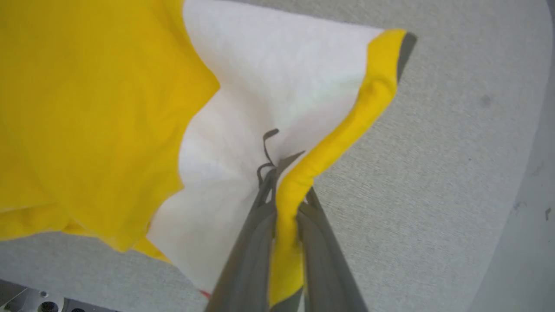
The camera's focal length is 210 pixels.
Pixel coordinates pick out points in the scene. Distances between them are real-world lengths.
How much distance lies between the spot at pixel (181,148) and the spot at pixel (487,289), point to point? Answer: 13.7 inches
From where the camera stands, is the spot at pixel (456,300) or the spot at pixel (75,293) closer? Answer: the spot at pixel (75,293)
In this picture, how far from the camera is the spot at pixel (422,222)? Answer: 7.1 inches
